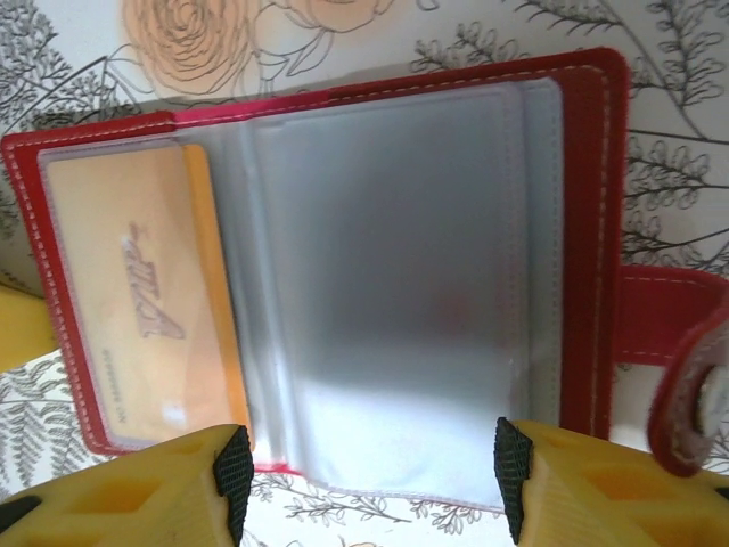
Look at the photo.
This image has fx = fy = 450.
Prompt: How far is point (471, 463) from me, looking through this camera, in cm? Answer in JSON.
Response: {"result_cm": 11.3}

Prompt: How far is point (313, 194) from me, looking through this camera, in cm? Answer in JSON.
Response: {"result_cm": 10.5}

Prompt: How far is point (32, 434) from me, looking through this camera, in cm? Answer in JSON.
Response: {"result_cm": 17.2}

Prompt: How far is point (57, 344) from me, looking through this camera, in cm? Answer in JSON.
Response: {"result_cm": 14.5}

